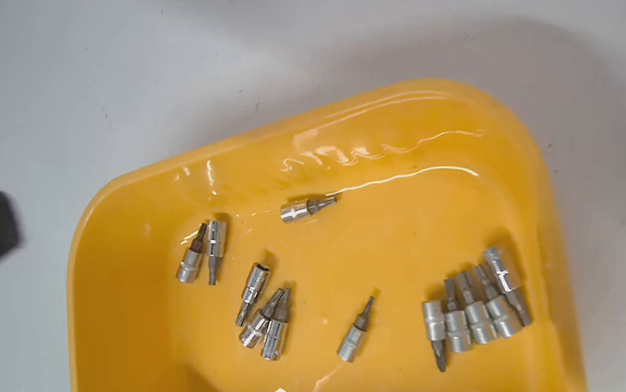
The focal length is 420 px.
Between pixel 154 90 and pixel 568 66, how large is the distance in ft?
0.855

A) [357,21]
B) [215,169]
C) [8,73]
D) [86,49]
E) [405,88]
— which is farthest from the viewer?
[8,73]

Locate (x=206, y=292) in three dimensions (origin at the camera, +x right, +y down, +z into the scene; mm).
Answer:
(-66, 57, 265)

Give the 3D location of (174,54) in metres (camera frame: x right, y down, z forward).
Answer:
(-0.097, -0.092, 0.311)

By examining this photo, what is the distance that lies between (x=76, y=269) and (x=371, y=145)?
0.165 meters

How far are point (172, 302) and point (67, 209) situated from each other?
13.4cm

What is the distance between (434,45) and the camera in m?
0.230

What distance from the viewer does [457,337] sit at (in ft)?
0.640

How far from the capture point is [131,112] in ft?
1.059

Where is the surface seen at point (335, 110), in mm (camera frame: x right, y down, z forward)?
(10, -32, 179)

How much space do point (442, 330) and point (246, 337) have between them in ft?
0.364

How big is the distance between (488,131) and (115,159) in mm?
269

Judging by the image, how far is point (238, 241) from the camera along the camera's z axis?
0.260 meters

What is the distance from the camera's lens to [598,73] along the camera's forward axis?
0.196m

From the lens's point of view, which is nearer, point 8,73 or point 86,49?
point 86,49

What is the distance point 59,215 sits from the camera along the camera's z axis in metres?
0.345

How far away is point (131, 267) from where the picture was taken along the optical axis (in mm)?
255

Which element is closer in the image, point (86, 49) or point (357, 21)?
point (357, 21)

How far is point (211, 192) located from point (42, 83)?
0.764 feet

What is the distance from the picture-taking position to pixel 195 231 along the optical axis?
27.3 centimetres

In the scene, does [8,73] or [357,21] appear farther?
[8,73]

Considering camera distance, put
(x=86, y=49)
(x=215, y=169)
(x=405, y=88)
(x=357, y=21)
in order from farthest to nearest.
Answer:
(x=86, y=49) > (x=357, y=21) > (x=215, y=169) > (x=405, y=88)

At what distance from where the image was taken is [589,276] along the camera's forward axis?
184 mm
